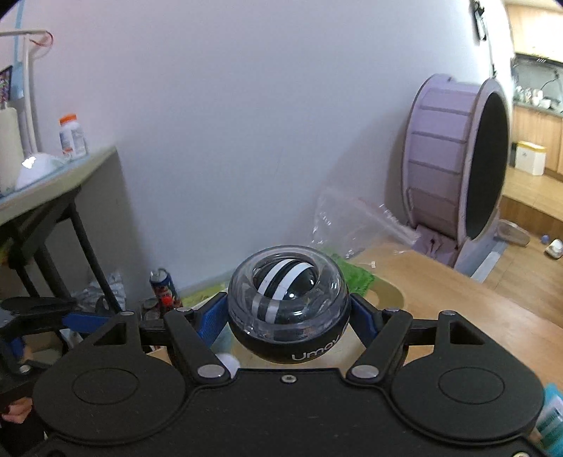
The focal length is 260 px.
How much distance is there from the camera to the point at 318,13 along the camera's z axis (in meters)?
0.65

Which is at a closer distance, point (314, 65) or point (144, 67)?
point (144, 67)

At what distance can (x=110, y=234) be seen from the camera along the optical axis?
24.61 inches

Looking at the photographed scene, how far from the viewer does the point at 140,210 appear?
2.138 feet

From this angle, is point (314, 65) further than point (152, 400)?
Yes

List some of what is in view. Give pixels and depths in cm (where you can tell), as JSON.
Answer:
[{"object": "black gyro ball", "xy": [288, 303], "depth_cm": 12.1}, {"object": "shelf", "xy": [53, 176]}]

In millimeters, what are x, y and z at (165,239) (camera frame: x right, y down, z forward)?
(-366, 19, 724)

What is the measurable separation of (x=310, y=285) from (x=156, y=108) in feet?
2.18

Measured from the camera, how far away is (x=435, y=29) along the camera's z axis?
0.93 metres

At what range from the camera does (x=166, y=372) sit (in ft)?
0.17

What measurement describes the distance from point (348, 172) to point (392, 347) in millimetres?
980

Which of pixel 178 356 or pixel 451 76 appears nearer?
pixel 178 356

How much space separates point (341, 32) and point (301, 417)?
40.61 inches

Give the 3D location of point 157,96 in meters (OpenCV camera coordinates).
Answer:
(-0.341, -0.355, 0.555)

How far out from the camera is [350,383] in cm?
5.2

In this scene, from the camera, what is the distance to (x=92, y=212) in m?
0.57

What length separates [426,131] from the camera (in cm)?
82.5

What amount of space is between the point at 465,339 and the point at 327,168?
0.90m
